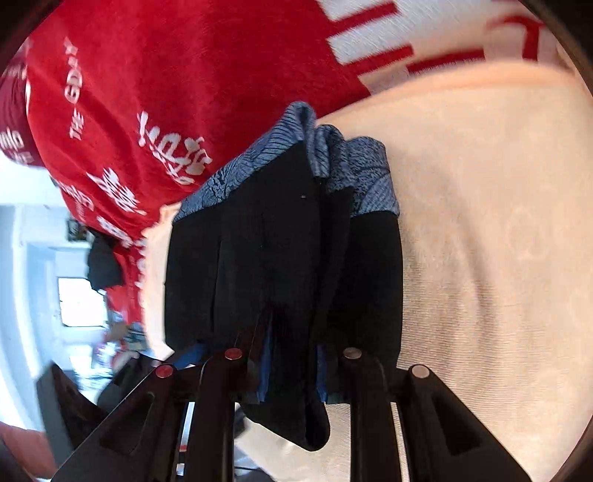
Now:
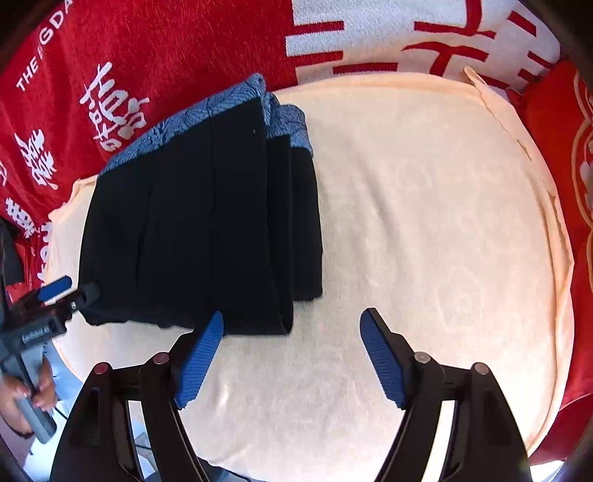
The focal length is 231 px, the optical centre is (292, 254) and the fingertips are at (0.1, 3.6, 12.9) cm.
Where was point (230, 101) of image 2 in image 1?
[270, 149]
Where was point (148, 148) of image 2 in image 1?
[212, 200]
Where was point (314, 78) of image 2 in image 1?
[387, 83]
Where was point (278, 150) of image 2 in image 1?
[336, 212]
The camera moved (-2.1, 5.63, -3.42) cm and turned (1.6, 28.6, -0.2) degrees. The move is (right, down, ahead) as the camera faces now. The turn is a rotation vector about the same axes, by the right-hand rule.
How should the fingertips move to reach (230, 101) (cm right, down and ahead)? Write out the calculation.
Same point in image 1: (270, 149)
Lens distortion: too large to triangulate
Estimated depth ≈ 14.3 cm
Right of the camera ≈ -4.8 cm
Down from the camera ≈ -11.7 cm
From the fingertips = (right, down, depth) − fingertips = (-4.8, -11.7, 14.3) − (0.1, 3.6, 12.9) = (-4.9, -15.3, 1.4) cm
Between the fingers? no
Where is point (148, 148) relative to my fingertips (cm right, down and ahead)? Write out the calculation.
Same point in image 1: (212, 200)
Lens distortion: too large to triangulate
Estimated depth ≈ 17.4 cm
Right of the camera ≈ -14.0 cm
Down from the camera ≈ -10.3 cm
From the fingertips = (right, down, depth) − fingertips = (-14.0, -10.3, 17.4) − (0.1, 3.6, 12.9) = (-14.1, -13.9, 4.5) cm
Between the fingers? no
